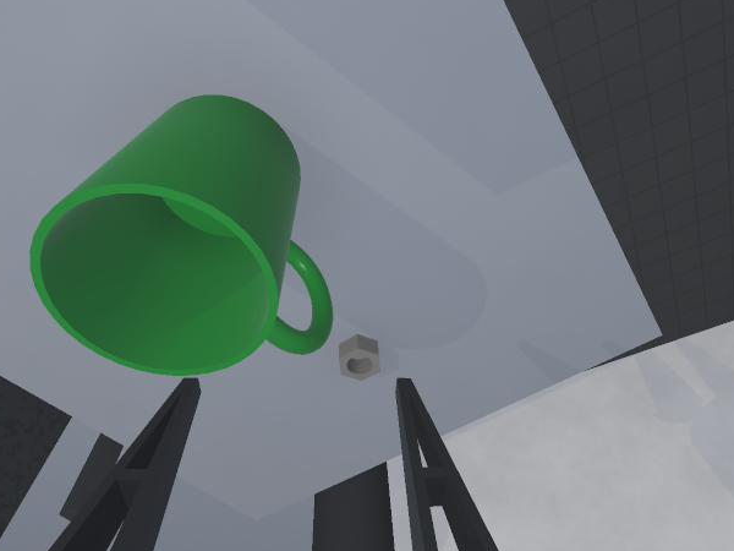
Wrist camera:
**What distance separates the mug seen at [176, 256] from the camera?
1) 21.5 cm
2) 38.1 cm**
1

**Which sits further from the lens, the nut seen at [359, 365] or pixel [503, 49]?
1) the nut seen at [359, 365]
2) pixel [503, 49]**
1

**which of pixel [63, 524] and pixel [509, 491] does the camera see from farther away
1) pixel [63, 524]
2) pixel [509, 491]**
1

**From where this photo was taken, how far away is pixel [83, 162]?
1) 61.9 cm
2) 37.0 cm
3) 22.1 cm**
3

**I need the actual distance from the nut seen at [359, 365] to the mug seen at [176, 256], not the on-screen one.
1) 21.6 cm
2) 14.0 cm
3) 33.2 cm**
2

**Judging by depth only, is pixel [357, 38] nearer to the viewer than pixel [546, 528]?
1) Yes
2) No**
1

